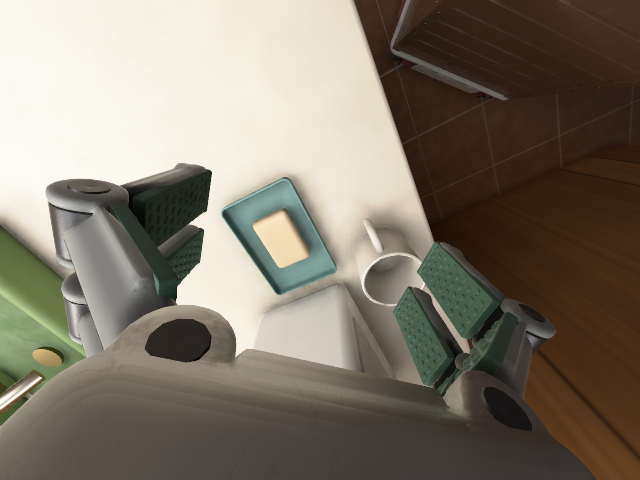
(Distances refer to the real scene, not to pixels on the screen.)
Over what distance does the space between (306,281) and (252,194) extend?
176mm

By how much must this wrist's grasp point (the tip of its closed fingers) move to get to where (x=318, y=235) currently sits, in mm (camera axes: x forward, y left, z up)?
(260, 0, 13)

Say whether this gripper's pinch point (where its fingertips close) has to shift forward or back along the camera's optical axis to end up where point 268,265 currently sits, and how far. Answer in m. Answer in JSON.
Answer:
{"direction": "forward", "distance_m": 0.301}

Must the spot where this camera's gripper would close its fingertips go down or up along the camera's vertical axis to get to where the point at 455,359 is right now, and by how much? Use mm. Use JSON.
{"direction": "down", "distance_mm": 43}

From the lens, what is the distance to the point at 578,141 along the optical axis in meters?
1.168

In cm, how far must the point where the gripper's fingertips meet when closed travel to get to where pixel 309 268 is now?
30.8

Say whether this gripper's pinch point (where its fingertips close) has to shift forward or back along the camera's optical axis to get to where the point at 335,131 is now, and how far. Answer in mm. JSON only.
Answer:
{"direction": "forward", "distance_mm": 210}

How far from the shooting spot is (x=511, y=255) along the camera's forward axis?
3.029ft

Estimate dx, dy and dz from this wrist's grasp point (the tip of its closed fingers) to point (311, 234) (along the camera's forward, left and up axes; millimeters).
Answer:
(275, 12, 15)

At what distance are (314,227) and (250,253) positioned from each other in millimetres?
117

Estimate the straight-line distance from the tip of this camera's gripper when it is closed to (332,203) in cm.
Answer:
26.4

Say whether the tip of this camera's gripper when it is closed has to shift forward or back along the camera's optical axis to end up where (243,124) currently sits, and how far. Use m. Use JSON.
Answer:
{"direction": "forward", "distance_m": 0.205}

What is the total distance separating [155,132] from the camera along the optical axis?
33.8 centimetres

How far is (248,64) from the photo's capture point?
30.4 centimetres

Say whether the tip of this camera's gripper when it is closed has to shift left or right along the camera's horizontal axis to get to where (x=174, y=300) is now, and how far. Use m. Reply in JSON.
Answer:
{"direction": "left", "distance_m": 0.027}

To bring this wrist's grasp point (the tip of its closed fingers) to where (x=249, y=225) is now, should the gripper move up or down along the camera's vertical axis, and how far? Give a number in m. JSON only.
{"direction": "up", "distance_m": 0.029}

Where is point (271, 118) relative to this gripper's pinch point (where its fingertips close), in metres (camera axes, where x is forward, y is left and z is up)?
(0.202, 0.063, 0.169)

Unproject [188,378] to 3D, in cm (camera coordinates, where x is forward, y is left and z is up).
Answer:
(3.0, 1.6, -1.7)

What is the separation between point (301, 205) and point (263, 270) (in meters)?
0.139

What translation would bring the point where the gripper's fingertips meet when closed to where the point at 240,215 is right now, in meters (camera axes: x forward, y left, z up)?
(0.260, 0.123, 0.044)
